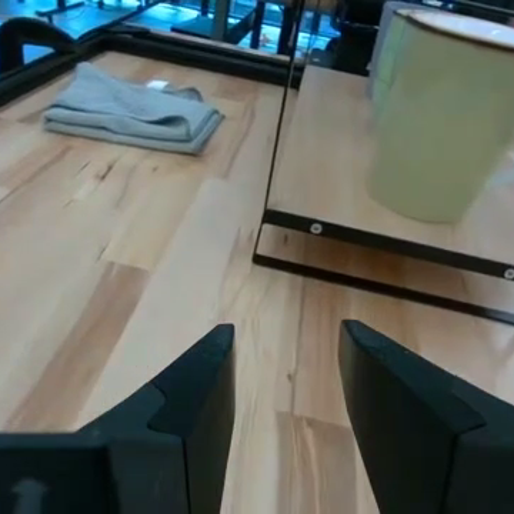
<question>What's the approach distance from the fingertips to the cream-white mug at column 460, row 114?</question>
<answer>19.0 cm</answer>
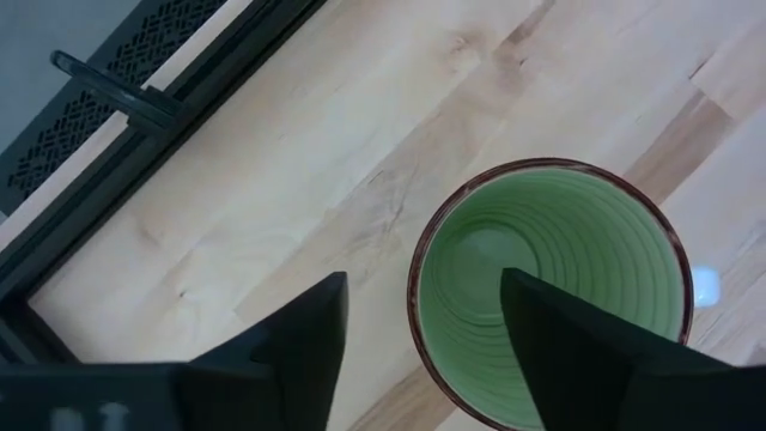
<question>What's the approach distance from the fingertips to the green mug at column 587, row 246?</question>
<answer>4.8 cm</answer>
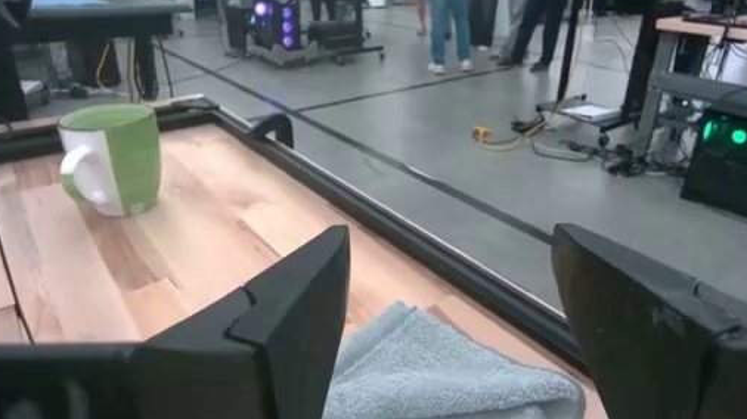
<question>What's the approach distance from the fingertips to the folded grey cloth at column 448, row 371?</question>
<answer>14.8 cm</answer>
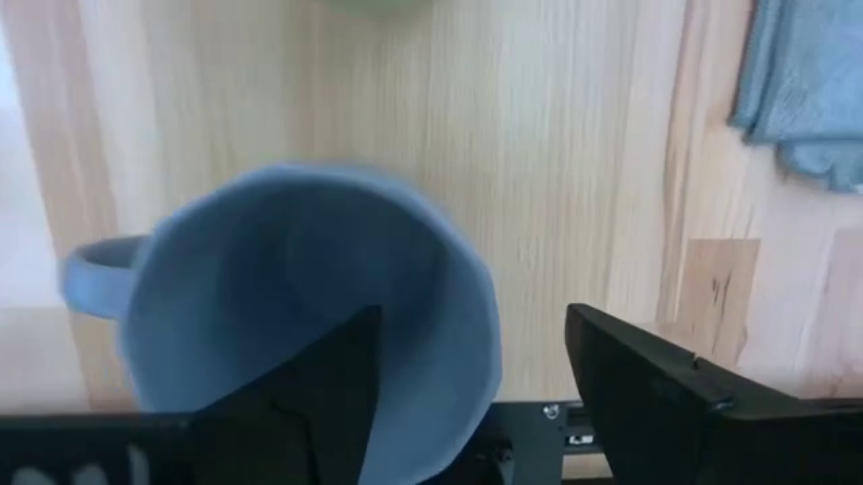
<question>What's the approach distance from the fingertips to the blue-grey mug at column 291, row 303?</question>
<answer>7.2 cm</answer>
